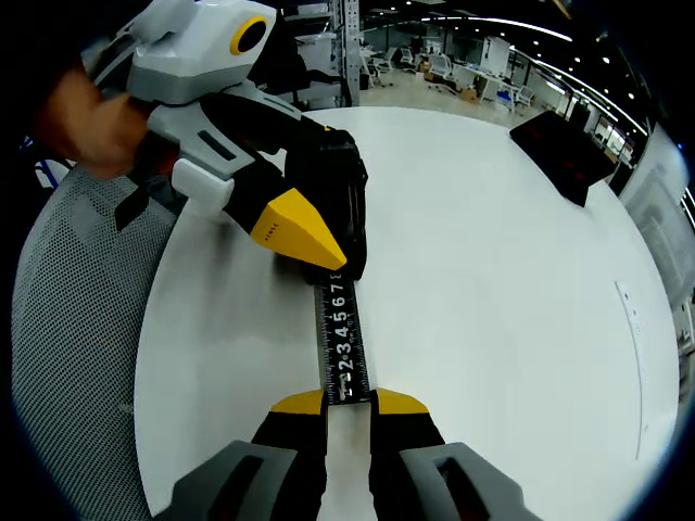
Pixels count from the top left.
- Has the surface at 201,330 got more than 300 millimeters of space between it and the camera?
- no
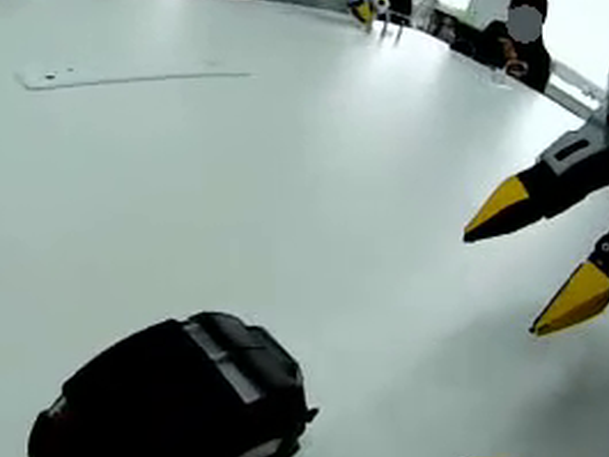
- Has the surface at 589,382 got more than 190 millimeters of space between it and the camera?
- yes
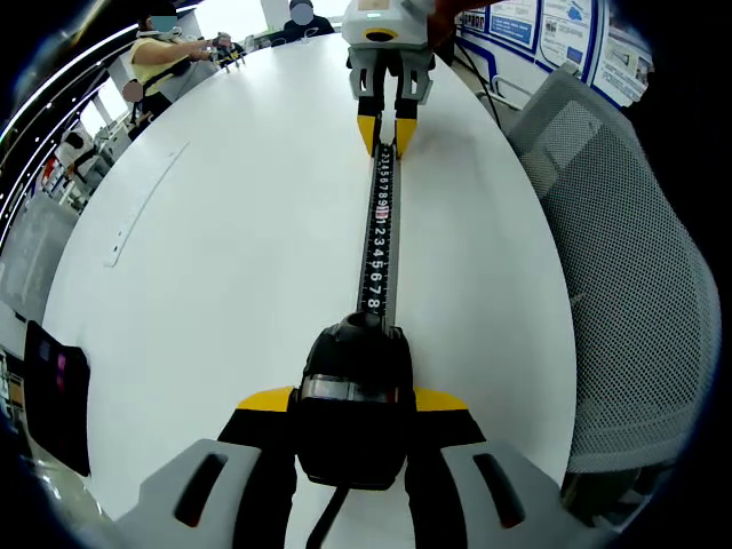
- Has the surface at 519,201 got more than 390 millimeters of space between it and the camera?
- no
